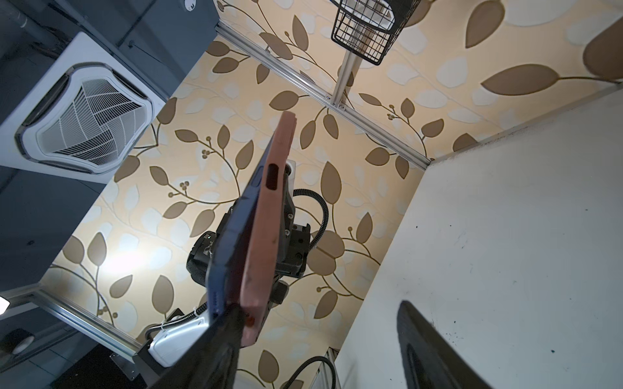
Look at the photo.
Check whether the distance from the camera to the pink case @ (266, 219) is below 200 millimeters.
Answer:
yes
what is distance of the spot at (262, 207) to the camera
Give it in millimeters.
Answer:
101
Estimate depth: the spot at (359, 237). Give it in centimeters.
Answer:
82.3
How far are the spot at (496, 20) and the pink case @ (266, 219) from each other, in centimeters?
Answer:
51.1
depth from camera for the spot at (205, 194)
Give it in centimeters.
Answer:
77.9
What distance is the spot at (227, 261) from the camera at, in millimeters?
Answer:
84
